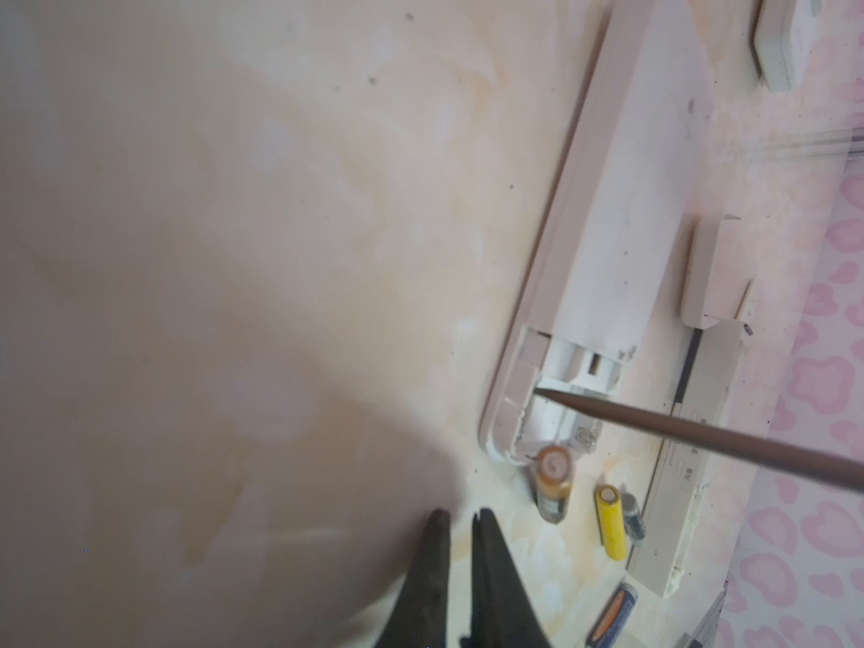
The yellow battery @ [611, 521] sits 10.4 cm from the gripper's fingertips.
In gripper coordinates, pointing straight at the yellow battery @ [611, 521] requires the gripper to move down.
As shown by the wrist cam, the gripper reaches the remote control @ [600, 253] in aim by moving up.
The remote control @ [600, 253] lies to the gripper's right.
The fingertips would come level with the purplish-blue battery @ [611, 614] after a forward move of 5.0 cm.
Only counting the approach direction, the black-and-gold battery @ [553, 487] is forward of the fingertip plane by 1.4 cm.
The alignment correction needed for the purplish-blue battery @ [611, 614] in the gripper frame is 8.6 cm to the right and 13.8 cm down.
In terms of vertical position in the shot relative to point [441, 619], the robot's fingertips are further up.
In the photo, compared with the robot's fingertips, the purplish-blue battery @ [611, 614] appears lower.
